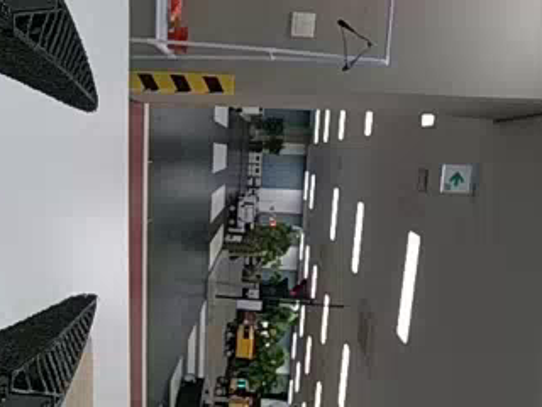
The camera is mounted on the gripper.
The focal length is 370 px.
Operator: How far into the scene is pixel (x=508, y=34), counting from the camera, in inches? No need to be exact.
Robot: 79 inches
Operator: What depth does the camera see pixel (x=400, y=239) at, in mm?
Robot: 4711 millimeters
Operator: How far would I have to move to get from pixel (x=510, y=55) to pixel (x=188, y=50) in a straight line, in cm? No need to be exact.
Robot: 171 centimeters
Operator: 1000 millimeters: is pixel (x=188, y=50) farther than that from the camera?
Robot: Yes
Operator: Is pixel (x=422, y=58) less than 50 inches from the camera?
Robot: No
